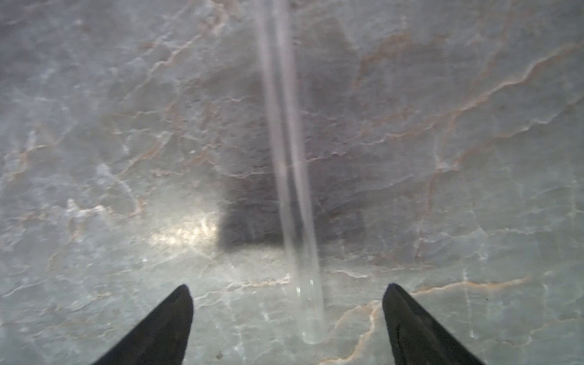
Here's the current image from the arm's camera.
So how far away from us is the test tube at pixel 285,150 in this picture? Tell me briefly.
It's about 0.103 metres away.

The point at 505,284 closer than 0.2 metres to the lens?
yes

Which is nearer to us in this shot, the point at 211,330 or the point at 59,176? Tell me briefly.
The point at 59,176, by the look of it.

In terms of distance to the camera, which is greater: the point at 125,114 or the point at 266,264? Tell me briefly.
Farther: the point at 266,264

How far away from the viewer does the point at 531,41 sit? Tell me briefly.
Roughly 0.092 metres from the viewpoint.

